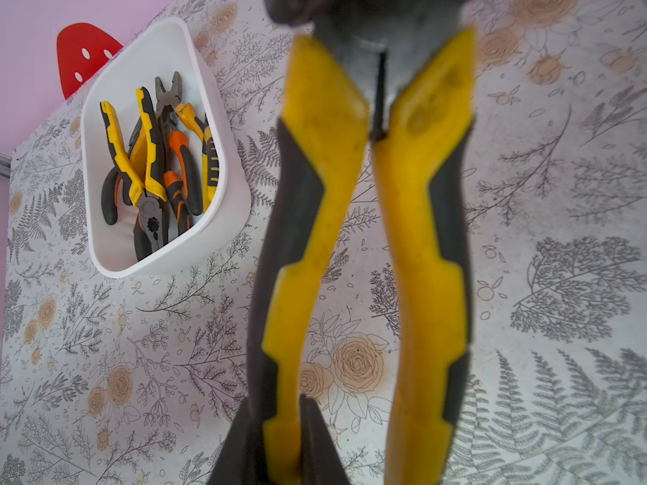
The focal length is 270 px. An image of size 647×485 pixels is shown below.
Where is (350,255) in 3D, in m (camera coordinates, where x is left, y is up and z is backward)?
(-0.019, -0.010, -0.218)

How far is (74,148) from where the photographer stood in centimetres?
37.2

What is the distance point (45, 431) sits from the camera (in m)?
0.274

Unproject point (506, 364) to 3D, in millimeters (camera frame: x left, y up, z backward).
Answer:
(-108, -69, -179)

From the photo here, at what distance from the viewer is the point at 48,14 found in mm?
355

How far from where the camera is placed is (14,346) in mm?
322

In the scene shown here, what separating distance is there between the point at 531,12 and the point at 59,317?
0.544 metres

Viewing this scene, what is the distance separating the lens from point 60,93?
0.430m

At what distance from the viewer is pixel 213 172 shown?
23.6 centimetres

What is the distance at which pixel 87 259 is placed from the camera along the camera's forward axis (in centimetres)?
31.6

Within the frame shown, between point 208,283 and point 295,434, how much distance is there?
0.213m

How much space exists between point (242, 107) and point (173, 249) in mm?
161

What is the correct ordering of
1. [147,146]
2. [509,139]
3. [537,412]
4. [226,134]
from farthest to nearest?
1. [147,146]
2. [226,134]
3. [509,139]
4. [537,412]

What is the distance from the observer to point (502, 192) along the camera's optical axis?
0.199 m

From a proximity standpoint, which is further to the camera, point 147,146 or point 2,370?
point 2,370

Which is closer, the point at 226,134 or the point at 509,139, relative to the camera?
the point at 509,139

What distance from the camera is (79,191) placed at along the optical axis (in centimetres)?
34.8

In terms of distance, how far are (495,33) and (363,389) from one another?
0.848 ft

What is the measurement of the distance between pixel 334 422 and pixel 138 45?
0.397 meters

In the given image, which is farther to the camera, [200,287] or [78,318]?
[78,318]

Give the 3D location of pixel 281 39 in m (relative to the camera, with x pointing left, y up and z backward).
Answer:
(0.045, 0.195, -0.285)

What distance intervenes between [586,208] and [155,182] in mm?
326

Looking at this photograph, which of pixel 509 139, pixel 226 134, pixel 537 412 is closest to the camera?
pixel 537 412
